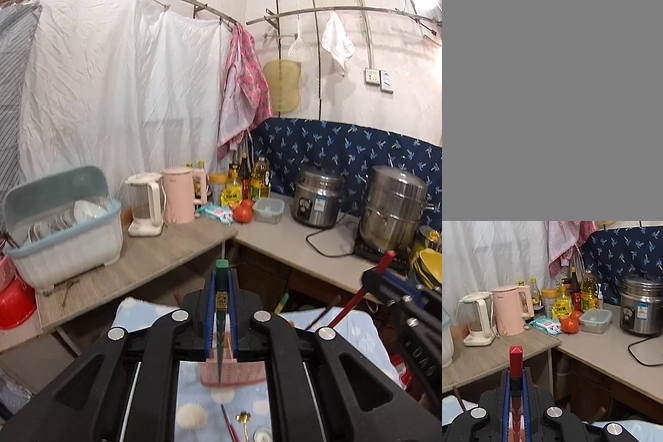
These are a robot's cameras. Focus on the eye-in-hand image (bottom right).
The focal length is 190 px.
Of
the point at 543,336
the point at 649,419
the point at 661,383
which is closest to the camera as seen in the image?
the point at 661,383

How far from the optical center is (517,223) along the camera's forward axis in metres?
1.00

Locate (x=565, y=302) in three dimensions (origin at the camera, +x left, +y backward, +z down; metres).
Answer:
(-0.071, -1.059, -0.159)

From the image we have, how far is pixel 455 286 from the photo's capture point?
87.0 cm

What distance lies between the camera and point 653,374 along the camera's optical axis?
2.048 feet

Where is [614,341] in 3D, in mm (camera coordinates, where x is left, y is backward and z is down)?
(-292, -871, 48)

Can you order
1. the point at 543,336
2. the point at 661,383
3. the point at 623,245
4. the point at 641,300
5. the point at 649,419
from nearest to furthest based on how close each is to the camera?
the point at 661,383, the point at 649,419, the point at 641,300, the point at 543,336, the point at 623,245

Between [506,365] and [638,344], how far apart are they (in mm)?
582

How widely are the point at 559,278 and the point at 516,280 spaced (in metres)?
0.33

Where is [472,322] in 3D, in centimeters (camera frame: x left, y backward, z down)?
(41.6, -94.6, -4.6)

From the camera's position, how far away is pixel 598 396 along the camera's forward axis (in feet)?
3.08

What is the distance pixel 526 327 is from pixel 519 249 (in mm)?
474

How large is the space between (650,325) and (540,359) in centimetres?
57.5

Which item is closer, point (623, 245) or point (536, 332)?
point (536, 332)

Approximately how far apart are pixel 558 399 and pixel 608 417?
347mm

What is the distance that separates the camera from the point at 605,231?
3.626 ft

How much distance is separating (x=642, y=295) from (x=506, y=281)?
29.16 inches

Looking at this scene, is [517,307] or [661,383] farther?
[517,307]

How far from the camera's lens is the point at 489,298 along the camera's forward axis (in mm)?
853

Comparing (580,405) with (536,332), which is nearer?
(536,332)

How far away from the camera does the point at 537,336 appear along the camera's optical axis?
0.91m

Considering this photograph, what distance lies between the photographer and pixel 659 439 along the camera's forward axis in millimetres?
389

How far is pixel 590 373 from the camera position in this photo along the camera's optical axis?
94.0 centimetres
